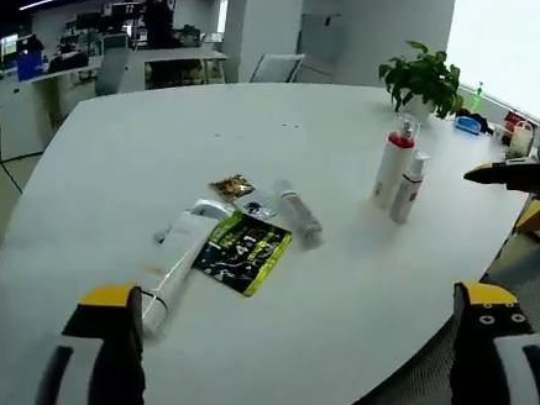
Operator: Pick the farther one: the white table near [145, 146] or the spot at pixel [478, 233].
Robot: The white table near [145, 146]
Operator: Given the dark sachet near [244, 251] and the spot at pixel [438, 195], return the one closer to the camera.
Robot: The dark sachet near [244, 251]
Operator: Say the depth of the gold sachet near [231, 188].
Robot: 454 mm
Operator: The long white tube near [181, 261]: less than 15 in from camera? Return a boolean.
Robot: True
